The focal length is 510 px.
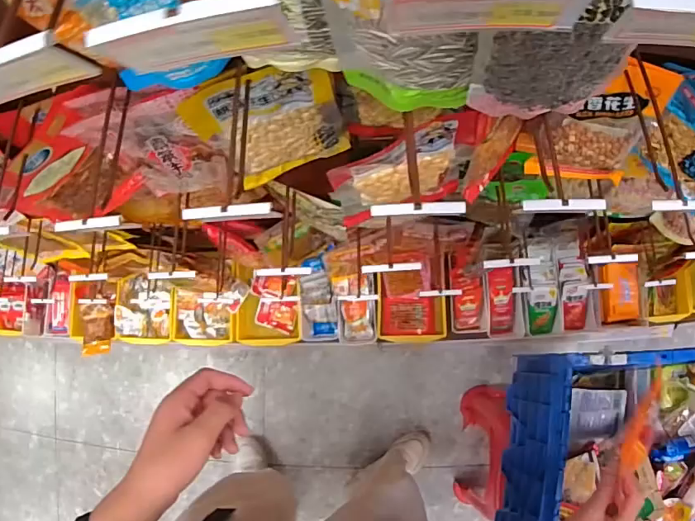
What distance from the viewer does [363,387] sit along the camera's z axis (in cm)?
148.8

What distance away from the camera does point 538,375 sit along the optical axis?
82.9cm

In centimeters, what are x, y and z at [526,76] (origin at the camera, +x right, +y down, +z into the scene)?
(13.9, -13.8, 35.3)

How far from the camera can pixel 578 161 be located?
2.171ft

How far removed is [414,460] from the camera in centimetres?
142.4

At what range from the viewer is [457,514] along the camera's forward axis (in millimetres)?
1424

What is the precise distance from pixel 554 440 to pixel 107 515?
64.6 cm

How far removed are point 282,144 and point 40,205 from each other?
0.36m

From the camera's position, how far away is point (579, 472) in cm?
78.8

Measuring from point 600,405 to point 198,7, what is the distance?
1.00 metres

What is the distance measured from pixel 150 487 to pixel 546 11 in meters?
0.41

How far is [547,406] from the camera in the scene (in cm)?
76.5

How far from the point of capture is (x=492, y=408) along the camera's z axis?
52.20 inches

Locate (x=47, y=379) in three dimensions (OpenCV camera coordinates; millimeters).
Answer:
(-1112, 453, 1637)

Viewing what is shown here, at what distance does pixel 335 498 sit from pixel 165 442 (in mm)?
1271

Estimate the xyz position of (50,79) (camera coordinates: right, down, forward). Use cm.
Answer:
(-14.5, -9.2, 21.1)

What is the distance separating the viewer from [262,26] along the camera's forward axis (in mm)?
185

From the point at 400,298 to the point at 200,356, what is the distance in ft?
2.34
